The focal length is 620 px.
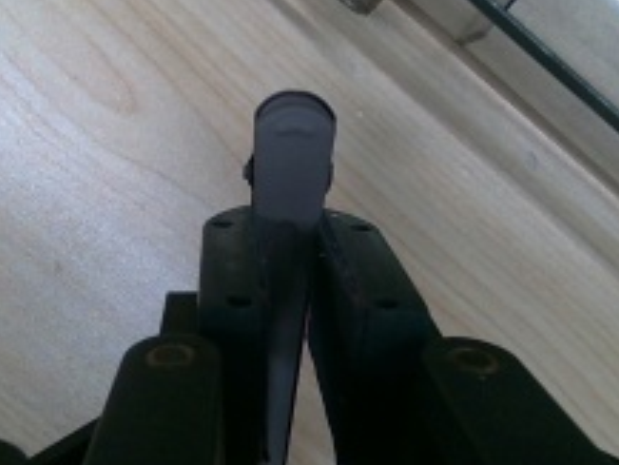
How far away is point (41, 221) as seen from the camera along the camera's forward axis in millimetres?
135

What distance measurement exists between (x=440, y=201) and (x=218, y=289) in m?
0.076

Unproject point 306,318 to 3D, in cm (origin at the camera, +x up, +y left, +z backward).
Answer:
(-1.3, 0.1, -9.7)

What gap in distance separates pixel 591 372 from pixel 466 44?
7.9cm

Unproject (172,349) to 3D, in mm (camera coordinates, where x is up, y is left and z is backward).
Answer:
(-14, 16, -71)

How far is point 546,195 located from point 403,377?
0.079 m

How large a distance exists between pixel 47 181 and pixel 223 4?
0.055 meters

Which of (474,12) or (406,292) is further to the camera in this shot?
(474,12)

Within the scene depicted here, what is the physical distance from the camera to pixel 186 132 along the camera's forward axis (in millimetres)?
134

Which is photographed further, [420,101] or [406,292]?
[420,101]

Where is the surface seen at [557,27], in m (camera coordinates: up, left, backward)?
(0.042, -0.051, -0.135)

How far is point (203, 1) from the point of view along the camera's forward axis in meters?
0.130

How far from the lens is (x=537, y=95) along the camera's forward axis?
0.446ft

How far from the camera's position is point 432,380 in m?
0.070

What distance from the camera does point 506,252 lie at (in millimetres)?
142

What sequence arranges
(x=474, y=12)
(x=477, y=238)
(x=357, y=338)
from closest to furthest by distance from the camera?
(x=357, y=338) < (x=474, y=12) < (x=477, y=238)

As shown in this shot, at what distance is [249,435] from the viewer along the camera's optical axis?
77 mm

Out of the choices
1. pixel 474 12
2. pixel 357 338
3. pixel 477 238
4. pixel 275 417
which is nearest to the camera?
pixel 357 338

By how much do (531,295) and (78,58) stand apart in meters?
0.113

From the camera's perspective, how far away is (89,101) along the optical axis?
5.19 inches

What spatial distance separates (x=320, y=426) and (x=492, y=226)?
0.060 m

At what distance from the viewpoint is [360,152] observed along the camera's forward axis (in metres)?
0.137

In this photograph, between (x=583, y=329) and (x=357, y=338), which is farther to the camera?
(x=583, y=329)
